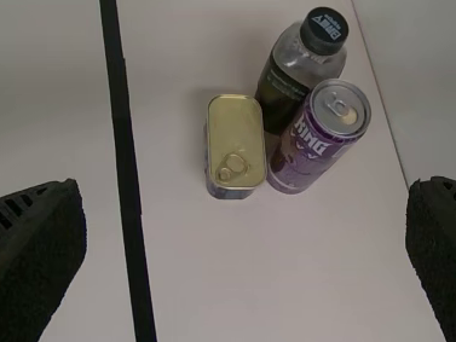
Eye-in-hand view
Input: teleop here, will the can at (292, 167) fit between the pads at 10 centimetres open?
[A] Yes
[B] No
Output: A
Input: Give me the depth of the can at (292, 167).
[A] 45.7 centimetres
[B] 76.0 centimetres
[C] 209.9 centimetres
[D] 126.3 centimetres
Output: A
